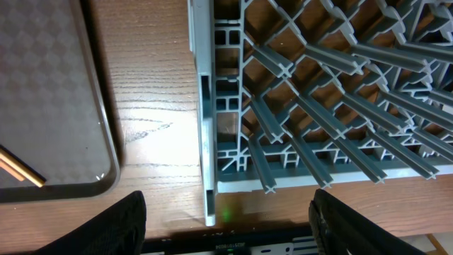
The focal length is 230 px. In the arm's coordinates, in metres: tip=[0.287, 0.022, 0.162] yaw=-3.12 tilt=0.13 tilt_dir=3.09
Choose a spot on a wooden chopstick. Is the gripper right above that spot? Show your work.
Wooden chopstick: pixel (10, 160)
Where the gripper would land: (211, 131)
Gap right in the image ≈ -0.226 m
Gap up in the image ≈ -0.073 m
Image right, in the arm's axes = (cos(yaw), sin(yaw)) = (cos(-3.12), sin(-3.12)) = (-1.000, -0.022)
Image up, in the arm's axes = (-sin(yaw), cos(yaw)) = (0.022, -1.000)
Move = gap right * image right + gap up * image up = -0.226 * (-1.000, -0.022) + (-0.073) * (0.022, -1.000) = (0.224, 0.078) m
Target = tip + move = (0.287, 0.022) + (0.224, 0.078) = (0.511, 0.100) m
Distance to move = sqrt(0.224^2 + 0.078^2) = 0.237 m
Lined up (within 0.02 m)? 0.237 >= 0.02, so no
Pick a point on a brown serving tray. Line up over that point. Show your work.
Brown serving tray: pixel (55, 134)
Where the gripper would land: (211, 131)
Gap right in the image ≈ -0.169 m
Gap up in the image ≈ -0.043 m
Image right, in the arm's axes = (cos(yaw), sin(yaw)) = (cos(-3.12), sin(-3.12)) = (-1.000, -0.022)
Image up, in the arm's axes = (-sin(yaw), cos(yaw)) = (0.022, -1.000)
Move = gap right * image right + gap up * image up = -0.169 * (-1.000, -0.022) + (-0.043) * (0.022, -1.000) = (0.168, 0.047) m
Target = tip + move = (0.287, 0.022) + (0.168, 0.047) = (0.455, 0.069) m
Distance to move = sqrt(0.168^2 + 0.047^2) = 0.174 m
Already lined up (within 0.02 m)? 0.174 >= 0.02, so no
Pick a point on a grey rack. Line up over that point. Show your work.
Grey rack: pixel (398, 149)
Where the gripper would land: (211, 131)
Gap right in the image ≈ 0.211 m
Gap up in the image ≈ -0.059 m
Image right, in the arm's axes = (cos(yaw), sin(yaw)) = (cos(-3.12), sin(-3.12)) = (-1.000, -0.022)
Image up, in the arm's axes = (-sin(yaw), cos(yaw)) = (0.022, -1.000)
Move = gap right * image right + gap up * image up = 0.211 * (-1.000, -0.022) + (-0.059) * (0.022, -1.000) = (-0.212, 0.054) m
Target = tip + move = (0.287, 0.022) + (-0.212, 0.054) = (0.075, 0.076) m
Distance to move = sqrt((-0.212)^2 + 0.054^2) = 0.219 m
Already lined up (within 0.02 m)? 0.219 >= 0.02, so no
